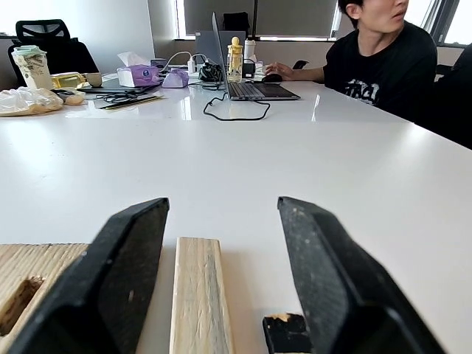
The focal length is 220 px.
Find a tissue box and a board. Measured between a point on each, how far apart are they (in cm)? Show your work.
Tissue box: at (136, 75), depth ~ 79.0 cm
Board: at (200, 330), depth ~ 11.2 cm
Difference in the image plane ~ 56.7 cm
Depth difference = 79.0 - 11.2 = 67.8 cm
Total distance = sqrt(difference in the image plane**2 + depth difference**2) = sqrt(56.7**2 + 67.8**2) = 88.4 cm
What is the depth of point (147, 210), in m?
0.082
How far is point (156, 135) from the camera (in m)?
0.400
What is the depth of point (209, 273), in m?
0.138
